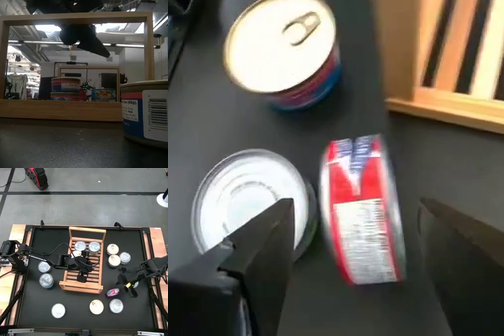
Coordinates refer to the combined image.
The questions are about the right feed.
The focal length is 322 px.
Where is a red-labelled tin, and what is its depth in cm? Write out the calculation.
Position in the image: (364, 218)
Edges: (348, 138), (372, 282)
Apparent size = √((372 - 348)² + (282 - 138)²) = 146 px
True size ≈ 7.5 cm
Depth = focal length · true size / apparent size = 322 · 7.5 / 146 = 16.5 cm
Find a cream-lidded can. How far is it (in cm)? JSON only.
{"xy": [286, 43], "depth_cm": 23.4}
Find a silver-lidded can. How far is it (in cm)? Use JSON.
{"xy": [251, 203], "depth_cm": 22.1}
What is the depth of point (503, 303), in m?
0.062
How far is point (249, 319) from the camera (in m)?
0.062
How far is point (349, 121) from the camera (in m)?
0.261
